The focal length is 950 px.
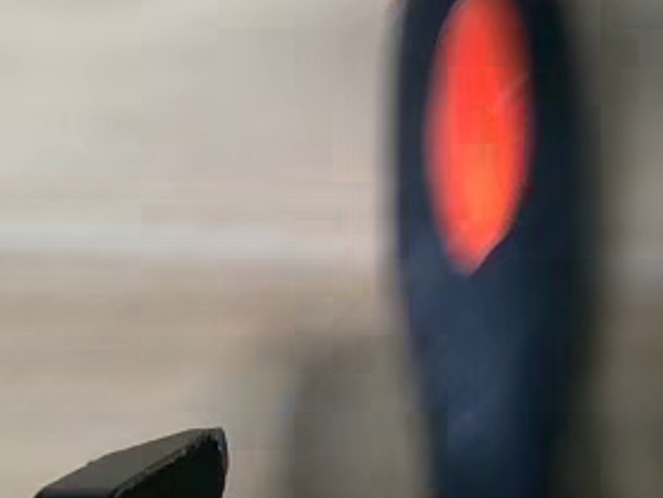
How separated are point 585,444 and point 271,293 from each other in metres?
0.046

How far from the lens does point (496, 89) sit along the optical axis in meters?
0.113

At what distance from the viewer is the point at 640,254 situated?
0.121 m

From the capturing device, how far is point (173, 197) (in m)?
0.137

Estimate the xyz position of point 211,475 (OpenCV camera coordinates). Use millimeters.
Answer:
(-12, 23, 96)

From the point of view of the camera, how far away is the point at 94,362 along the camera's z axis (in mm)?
131

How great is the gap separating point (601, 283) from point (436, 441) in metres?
0.033

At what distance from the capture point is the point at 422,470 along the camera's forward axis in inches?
4.57

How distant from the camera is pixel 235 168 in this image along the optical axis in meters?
0.136

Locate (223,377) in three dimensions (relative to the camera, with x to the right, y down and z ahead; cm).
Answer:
(-1.4, 1.7, 12.6)

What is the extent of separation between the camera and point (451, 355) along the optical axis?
0.106 metres

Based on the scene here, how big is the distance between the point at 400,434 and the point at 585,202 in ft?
0.122

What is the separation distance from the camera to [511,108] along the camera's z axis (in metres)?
0.113

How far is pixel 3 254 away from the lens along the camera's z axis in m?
0.140

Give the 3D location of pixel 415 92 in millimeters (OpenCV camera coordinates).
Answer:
(10, -19, 117)
